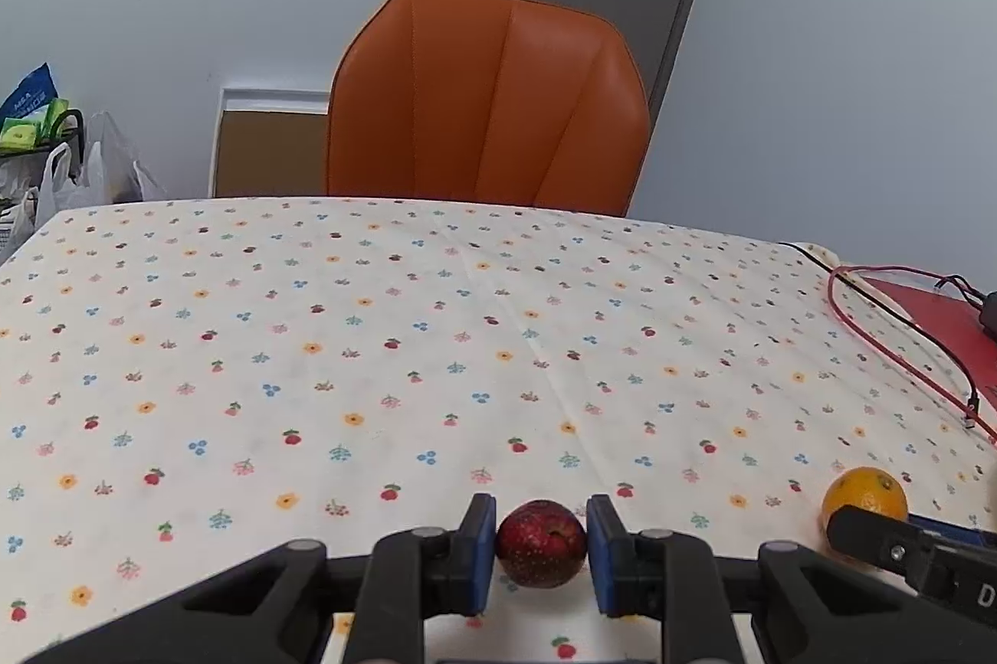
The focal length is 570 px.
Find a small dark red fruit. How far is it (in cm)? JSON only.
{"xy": [541, 544], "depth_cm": 13.6}
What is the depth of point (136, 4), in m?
1.076
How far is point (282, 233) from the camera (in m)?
0.325
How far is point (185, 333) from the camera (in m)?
0.233
